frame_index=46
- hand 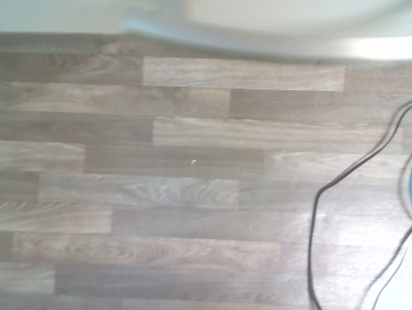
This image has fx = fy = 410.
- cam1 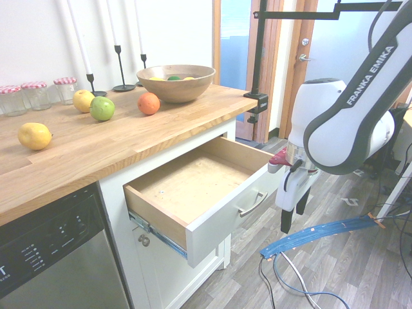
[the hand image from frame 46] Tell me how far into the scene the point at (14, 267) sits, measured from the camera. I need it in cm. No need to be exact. 92 cm
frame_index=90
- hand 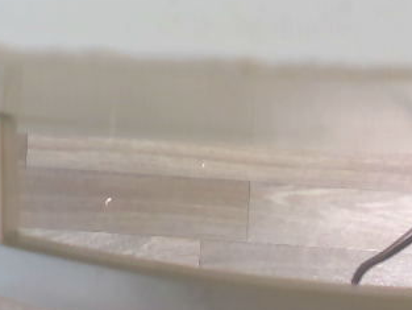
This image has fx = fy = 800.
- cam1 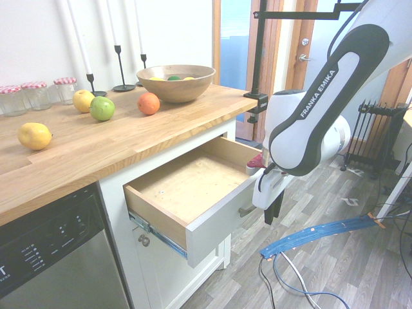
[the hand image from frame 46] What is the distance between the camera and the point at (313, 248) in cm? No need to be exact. 89 cm
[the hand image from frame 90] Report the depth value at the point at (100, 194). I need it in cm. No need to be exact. 86 cm
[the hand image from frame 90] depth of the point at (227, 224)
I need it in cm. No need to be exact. 87 cm
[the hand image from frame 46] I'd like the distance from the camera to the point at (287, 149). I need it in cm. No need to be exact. 90 cm
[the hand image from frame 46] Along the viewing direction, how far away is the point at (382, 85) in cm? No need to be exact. 89 cm
